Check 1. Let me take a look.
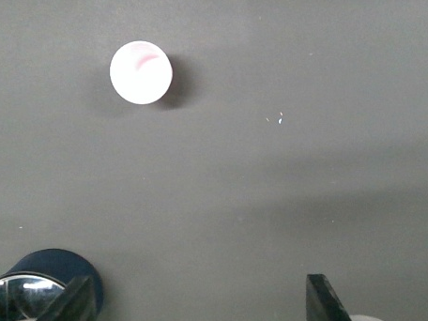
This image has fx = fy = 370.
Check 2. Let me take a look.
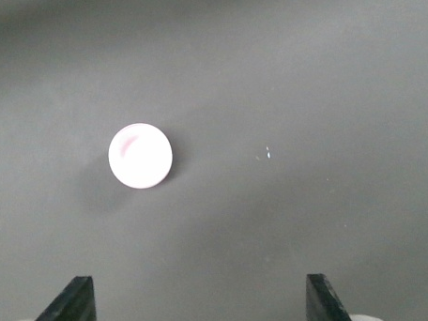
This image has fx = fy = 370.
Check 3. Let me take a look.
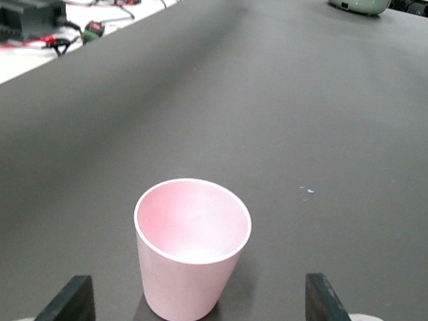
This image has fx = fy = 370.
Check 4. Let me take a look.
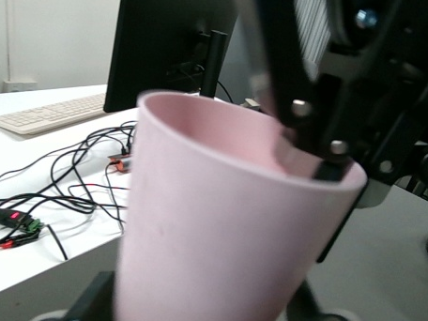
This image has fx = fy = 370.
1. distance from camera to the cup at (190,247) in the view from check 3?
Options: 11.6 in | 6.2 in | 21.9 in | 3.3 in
11.6 in
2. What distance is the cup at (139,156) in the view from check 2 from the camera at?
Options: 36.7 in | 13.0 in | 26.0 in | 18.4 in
18.4 in
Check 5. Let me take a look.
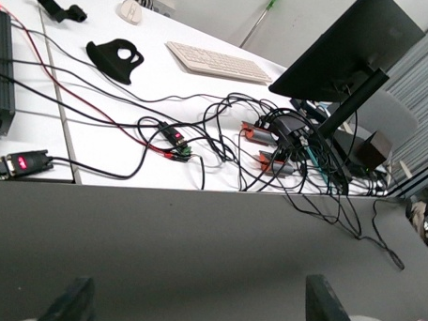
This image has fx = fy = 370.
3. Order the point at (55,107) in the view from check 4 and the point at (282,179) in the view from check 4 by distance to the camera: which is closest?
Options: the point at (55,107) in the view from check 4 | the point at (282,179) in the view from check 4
the point at (282,179) in the view from check 4
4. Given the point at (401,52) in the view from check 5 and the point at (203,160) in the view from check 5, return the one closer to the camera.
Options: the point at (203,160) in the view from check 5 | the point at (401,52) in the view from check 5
the point at (203,160) in the view from check 5
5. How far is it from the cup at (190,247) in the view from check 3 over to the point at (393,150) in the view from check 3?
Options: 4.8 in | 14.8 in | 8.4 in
14.8 in
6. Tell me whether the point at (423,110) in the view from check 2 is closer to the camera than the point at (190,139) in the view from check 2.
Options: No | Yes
No
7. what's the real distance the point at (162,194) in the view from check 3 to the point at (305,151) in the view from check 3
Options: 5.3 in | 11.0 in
11.0 in
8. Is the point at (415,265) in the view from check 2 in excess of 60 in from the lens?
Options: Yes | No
No
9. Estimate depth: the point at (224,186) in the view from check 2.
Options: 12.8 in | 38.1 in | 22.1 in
22.1 in
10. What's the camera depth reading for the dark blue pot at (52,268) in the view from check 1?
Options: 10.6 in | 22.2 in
22.2 in
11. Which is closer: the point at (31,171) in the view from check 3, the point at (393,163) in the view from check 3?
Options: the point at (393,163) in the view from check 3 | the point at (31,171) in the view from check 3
the point at (31,171) in the view from check 3
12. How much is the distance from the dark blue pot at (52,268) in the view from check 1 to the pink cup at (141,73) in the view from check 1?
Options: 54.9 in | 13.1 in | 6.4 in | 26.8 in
13.1 in
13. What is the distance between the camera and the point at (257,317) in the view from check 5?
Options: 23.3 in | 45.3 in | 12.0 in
23.3 in
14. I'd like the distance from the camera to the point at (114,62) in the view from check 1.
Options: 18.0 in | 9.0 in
18.0 in
